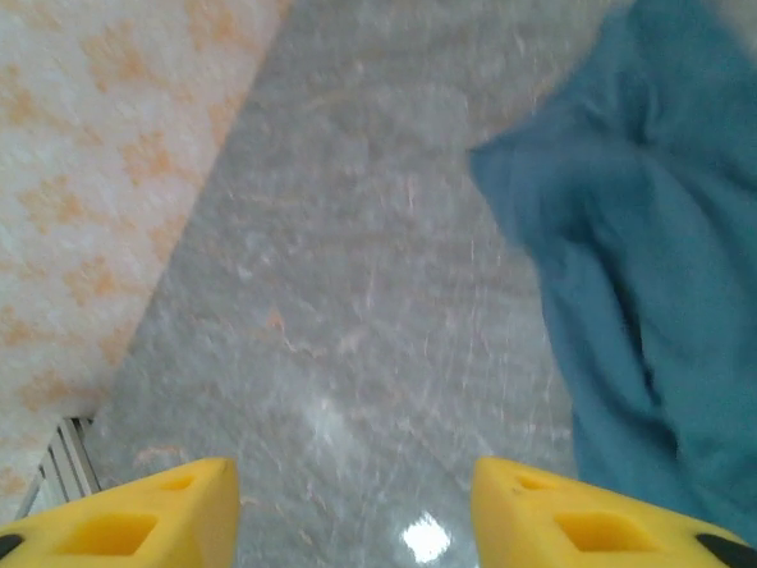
The TCP must translate sideways to align with the cloth near (624, 187), by 11.4 cm right.
In my own camera frame, to point at the cloth near (624, 187) I have to go up.
The gripper's remaining advance to be level with the cloth near (624, 187) is 13.9 cm.
